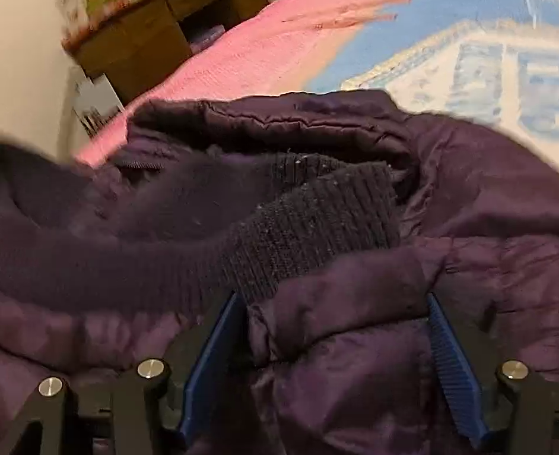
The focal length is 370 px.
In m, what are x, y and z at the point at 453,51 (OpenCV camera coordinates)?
(0.182, -0.189, 0.325)

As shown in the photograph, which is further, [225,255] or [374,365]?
[225,255]

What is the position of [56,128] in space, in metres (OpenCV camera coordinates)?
(-1.231, -0.501, 1.660)

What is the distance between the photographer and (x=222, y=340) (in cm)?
9.6

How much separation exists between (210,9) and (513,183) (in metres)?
2.221

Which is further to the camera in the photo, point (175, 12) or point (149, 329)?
point (175, 12)

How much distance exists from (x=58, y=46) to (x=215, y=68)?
1.666 meters

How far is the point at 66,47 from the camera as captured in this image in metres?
1.551

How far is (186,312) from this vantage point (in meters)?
0.153

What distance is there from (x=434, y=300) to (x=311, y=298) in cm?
4.1

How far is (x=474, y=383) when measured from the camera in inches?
2.57

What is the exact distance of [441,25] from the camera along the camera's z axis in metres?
0.386

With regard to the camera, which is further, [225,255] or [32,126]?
[32,126]

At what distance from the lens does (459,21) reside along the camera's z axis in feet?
1.250

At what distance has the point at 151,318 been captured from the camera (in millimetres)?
155

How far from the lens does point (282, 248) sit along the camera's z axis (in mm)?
140

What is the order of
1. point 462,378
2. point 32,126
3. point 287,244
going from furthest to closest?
point 32,126, point 287,244, point 462,378

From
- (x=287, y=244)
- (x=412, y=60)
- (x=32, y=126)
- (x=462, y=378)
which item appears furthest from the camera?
(x=32, y=126)

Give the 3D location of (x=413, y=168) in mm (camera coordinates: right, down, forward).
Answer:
(71, -31, 184)

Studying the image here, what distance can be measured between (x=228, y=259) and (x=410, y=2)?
0.574m

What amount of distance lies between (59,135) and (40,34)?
1.886 feet

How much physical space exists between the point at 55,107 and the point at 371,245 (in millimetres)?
2056

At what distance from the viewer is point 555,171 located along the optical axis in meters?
0.148
